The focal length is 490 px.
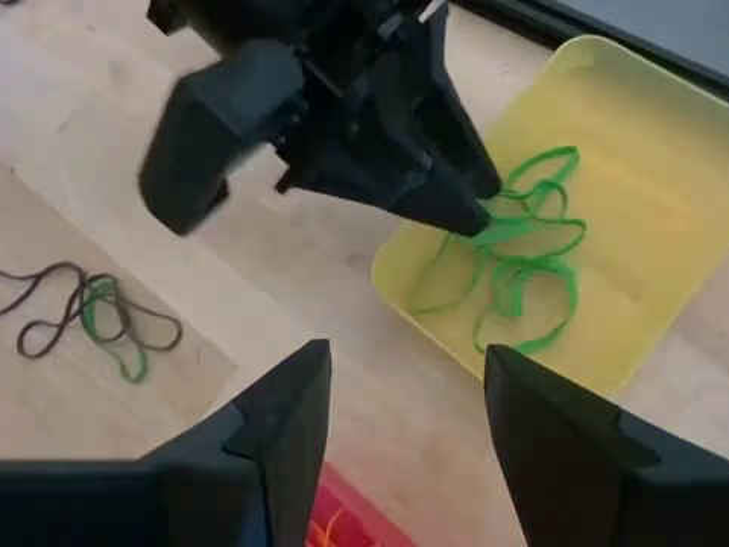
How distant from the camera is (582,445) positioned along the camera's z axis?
6.7cm

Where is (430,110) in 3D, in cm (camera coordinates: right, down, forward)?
(2.7, -6.7, 20.1)

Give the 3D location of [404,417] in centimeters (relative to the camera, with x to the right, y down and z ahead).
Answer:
(2.4, 8.4, 28.8)

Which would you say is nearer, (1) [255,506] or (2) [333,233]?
(1) [255,506]

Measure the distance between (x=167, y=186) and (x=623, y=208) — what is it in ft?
0.89

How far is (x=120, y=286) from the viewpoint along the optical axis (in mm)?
343

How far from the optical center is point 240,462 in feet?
0.19

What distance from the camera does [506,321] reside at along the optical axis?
29.3 centimetres

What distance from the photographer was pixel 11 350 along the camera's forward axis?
342mm

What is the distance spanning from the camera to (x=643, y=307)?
0.28 meters

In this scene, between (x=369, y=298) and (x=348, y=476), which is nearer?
(x=348, y=476)

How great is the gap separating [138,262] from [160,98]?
0.14m

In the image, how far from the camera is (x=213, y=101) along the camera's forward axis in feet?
0.36

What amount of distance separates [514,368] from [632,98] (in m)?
0.26

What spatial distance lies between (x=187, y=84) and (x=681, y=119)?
26.7cm

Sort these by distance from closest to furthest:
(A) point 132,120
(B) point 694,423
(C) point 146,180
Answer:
(C) point 146,180
(B) point 694,423
(A) point 132,120

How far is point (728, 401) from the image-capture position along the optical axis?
0.26 m
